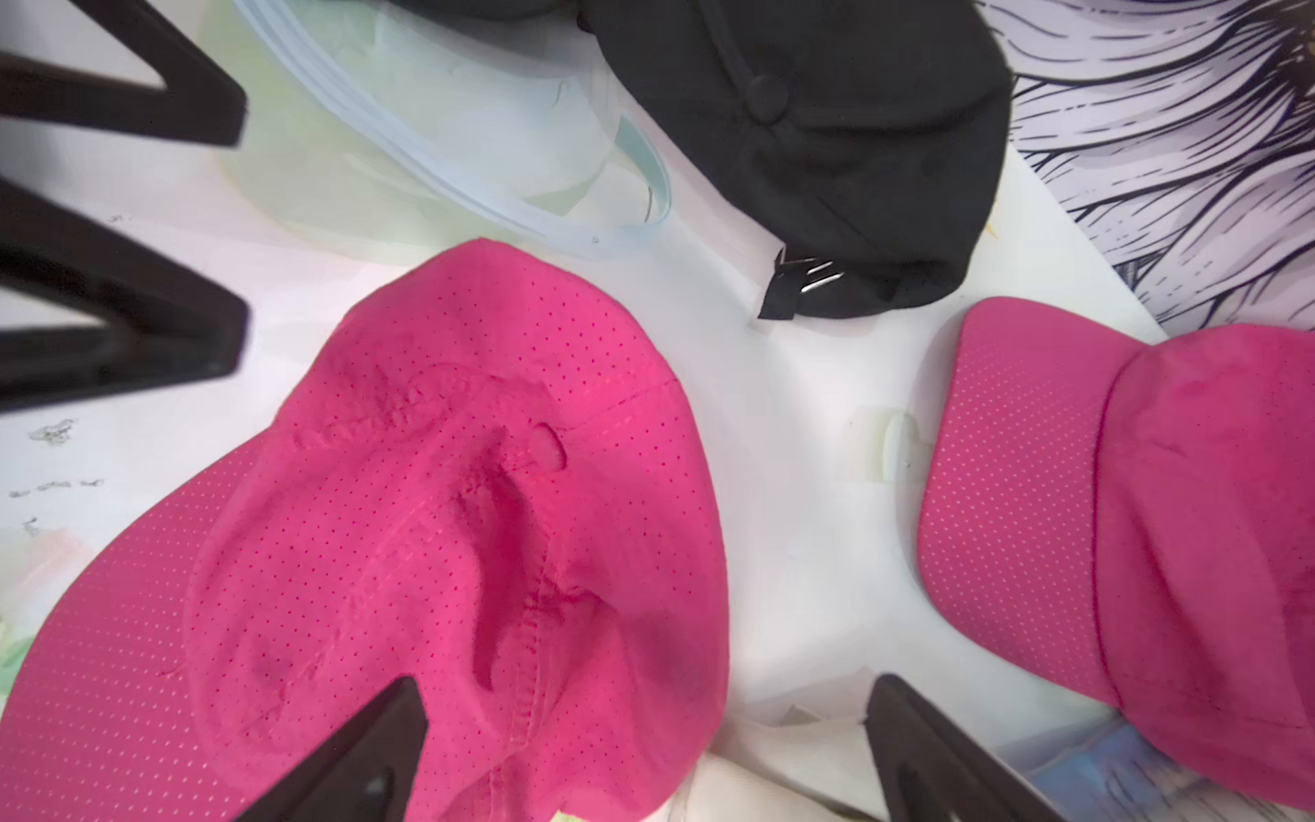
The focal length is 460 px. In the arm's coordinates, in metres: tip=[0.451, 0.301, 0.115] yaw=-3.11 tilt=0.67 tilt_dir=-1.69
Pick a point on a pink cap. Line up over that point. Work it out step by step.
Pink cap: at (459, 526)
Where the gripper would land: (619, 607)
Gap right in the picture ≈ -0.053 m
Gap up in the picture ≈ 0.032 m
Picture right, in the arm's axes = (cos(yaw), sin(yaw)) = (cos(-3.11), sin(-3.11)) = (-1.000, -0.032)
Picture up, in the arm's axes = (-sin(yaw), cos(yaw)) = (0.032, -1.000)
Move = gap right × picture right + gap up × picture up = -0.053 × (-1.000, -0.032) + 0.032 × (0.032, -1.000) = (0.054, -0.030) m
New position = tip + move = (0.451, 0.301) + (0.054, -0.030) = (0.505, 0.271) m
Distance to move = √(0.054² + (-0.030)²) = 0.062 m
Already lined up (within 0.02 m)? 0.062 ≥ 0.02, so no
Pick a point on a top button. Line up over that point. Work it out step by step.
Top button: at (769, 95)
Where the gripper would land: (619, 607)
Gap right in the picture ≈ 0.050 m
Gap up in the picture ≈ 0.180 m
Picture right, in the arm's axes = (cos(yaw), sin(yaw)) = (cos(-3.11), sin(-3.11)) = (-1.000, -0.032)
Picture up, in the arm's axes = (-sin(yaw), cos(yaw)) = (0.032, -1.000)
Move = gap right × picture right + gap up × picture up = 0.050 × (-1.000, -0.032) + 0.180 × (0.032, -1.000) = (-0.044, -0.182) m
New position = tip + move = (0.451, 0.301) + (-0.044, -0.182) = (0.407, 0.119) m
Distance to move = √((-0.044)² + (-0.182)²) = 0.187 m
Already lined up (within 0.02 m)? 0.187 ≥ 0.02, so no
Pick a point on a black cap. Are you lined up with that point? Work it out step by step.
Black cap: at (837, 107)
Where the gripper would land: (619, 607)
Gap right in the picture ≈ 0.076 m
Gap up in the picture ≈ 0.177 m
Picture right, in the arm's axes = (cos(yaw), sin(yaw)) = (cos(-3.11), sin(-3.11)) = (-1.000, -0.032)
Picture up, in the arm's axes = (-sin(yaw), cos(yaw)) = (0.032, -1.000)
Move = gap right × picture right + gap up × picture up = 0.076 × (-1.000, -0.032) + 0.177 × (0.032, -1.000) = (-0.070, -0.179) m
New position = tip + move = (0.451, 0.301) + (-0.070, -0.179) = (0.381, 0.122) m
Distance to move = √((-0.070)² + (-0.179)²) = 0.192 m
Lined up (within 0.02 m)? 0.192 ≥ 0.02, so no
